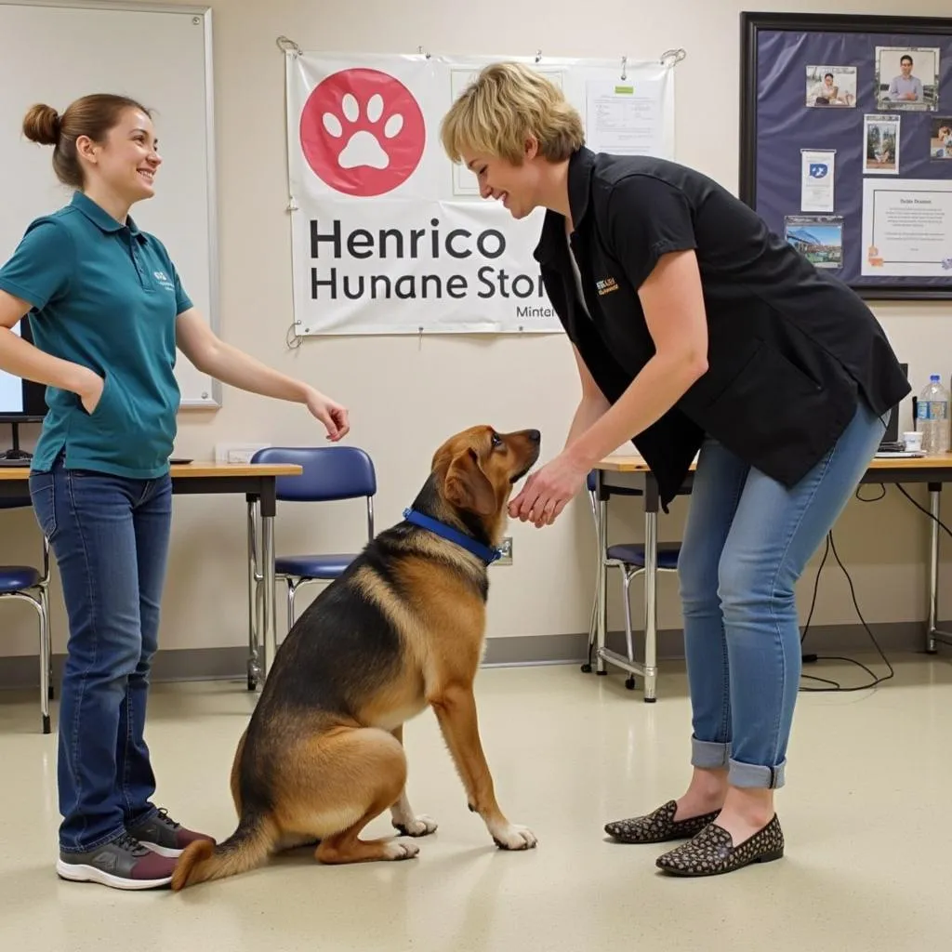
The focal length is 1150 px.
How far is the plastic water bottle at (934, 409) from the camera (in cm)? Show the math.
Edge pixels: (934, 373), (933, 455)
Actual size ≈ 35.2 cm
Apparent size = √((934 − 933)² + (455 − 373)²) = 82 px
Depth = focal length × actual size ÷ apparent size = 1150 × 35.2 ÷ 82 = 493.7 cm
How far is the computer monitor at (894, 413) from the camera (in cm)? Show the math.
Edge pixels: (908, 366), (888, 447)
Actual size ≈ 35.7 cm
Apparent size = √((908 − 888)² + (447 − 366)²) = 83 px
Depth = focal length × actual size ÷ apparent size = 1150 × 35.7 ÷ 83 = 494.6 cm
